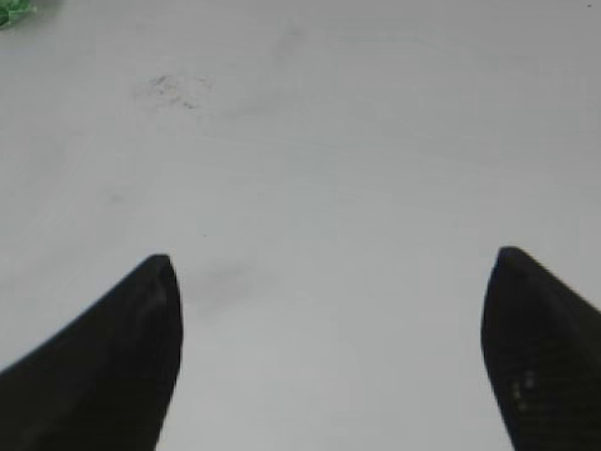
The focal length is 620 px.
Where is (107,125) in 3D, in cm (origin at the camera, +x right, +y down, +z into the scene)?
(-14.6, -7.7, 47.7)

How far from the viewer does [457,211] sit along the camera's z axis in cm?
39.0

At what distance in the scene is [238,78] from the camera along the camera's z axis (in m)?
0.49

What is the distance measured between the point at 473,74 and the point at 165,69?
0.24m

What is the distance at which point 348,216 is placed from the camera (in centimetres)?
40.0

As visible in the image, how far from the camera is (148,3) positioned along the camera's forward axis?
1.829ft

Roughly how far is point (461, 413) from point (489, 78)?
9.72 inches

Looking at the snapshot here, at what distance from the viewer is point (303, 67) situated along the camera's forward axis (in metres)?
0.48

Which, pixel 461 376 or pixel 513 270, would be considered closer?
pixel 513 270

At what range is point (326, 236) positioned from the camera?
394 millimetres

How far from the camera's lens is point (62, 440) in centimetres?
7.3

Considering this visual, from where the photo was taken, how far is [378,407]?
0.33m

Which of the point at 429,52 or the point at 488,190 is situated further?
the point at 429,52

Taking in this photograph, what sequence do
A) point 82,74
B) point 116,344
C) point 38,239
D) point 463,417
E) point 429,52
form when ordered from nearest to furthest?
point 116,344
point 463,417
point 38,239
point 429,52
point 82,74

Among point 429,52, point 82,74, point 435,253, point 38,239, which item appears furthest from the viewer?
point 82,74

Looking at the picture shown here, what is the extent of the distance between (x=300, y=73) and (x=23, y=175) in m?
0.22

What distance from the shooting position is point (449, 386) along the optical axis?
13.12 inches

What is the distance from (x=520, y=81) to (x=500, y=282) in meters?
0.37

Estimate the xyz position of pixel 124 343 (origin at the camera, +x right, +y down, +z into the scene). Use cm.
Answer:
(-2.5, 1.7, 9.3)

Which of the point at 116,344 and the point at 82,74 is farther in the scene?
the point at 82,74

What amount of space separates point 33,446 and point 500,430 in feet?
0.96

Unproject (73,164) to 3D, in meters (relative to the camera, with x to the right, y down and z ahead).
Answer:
(-0.164, -0.045, 0.459)

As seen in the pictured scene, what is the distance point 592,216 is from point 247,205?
22.0cm
